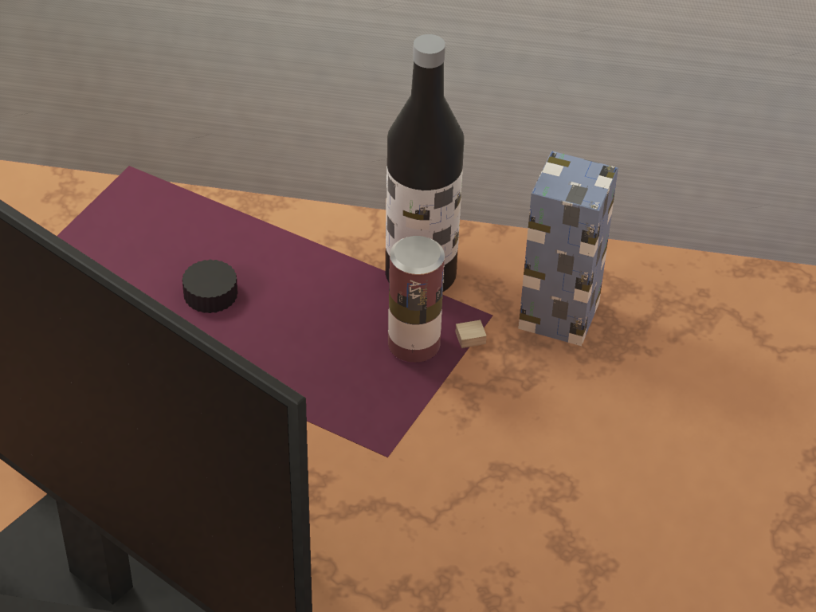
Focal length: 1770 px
<question>What's the z-distance of the cap seen at column 209, row 286 from the camera?</question>
<answer>In camera coordinates, the cap seen at column 209, row 286 has a depth of 6.0 feet.</answer>
<question>Could you estimate how much farther the spot at pixel column 92, row 115 is from the camera than the bottle seen at column 425, row 162?</question>
<answer>Seen from the camera, the spot at pixel column 92, row 115 lies further off than the bottle seen at column 425, row 162 by about 2.0 feet.</answer>
<question>What is the true 3D distance from the block seen at column 471, row 334 to the bottle seen at column 425, row 162?</question>
<answer>A string stretched from the block seen at column 471, row 334 to the bottle seen at column 425, row 162 would measure 0.6 feet.</answer>
